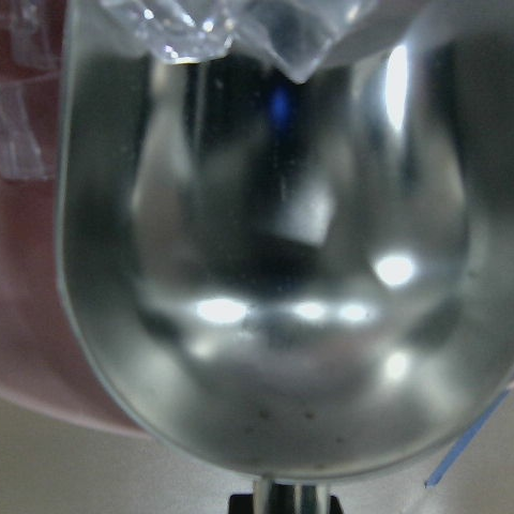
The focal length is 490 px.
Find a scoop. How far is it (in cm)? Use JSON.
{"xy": [303, 270], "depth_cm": 11.3}
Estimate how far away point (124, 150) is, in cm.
10.8
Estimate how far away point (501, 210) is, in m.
0.112
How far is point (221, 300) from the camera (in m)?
0.111
